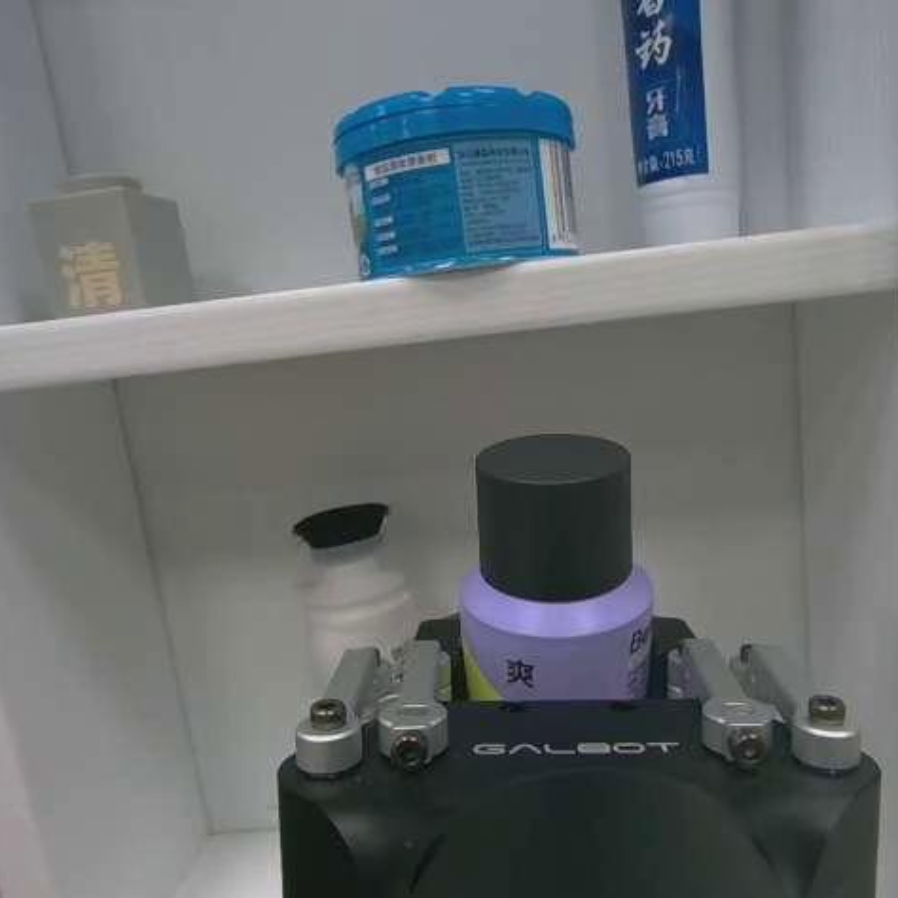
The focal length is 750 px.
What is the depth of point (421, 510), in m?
0.291
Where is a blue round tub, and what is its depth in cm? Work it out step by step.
Location: (457, 180)
Edge pixels: (347, 191), (571, 163)
Span in the image = √((571 - 347)² + (191 - 163)²) = 226 px
Actual span ≈ 6.1 cm
Distance from the camera = focal length × actual span / span in the image = 750 × 6.1 / 226 = 20.2 cm
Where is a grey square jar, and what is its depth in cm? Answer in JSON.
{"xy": [108, 245], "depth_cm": 23.3}
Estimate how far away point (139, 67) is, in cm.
26.5
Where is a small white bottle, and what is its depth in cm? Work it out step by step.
Location: (355, 590)
Edge pixels: (302, 599), (407, 580)
Span in the image = √((407 - 302)² + (599 - 580)²) = 107 px
Actual span ≈ 4.1 cm
Distance from the camera = focal length × actual span / span in the image = 750 × 4.1 / 107 = 28.7 cm
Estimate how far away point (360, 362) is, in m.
0.283
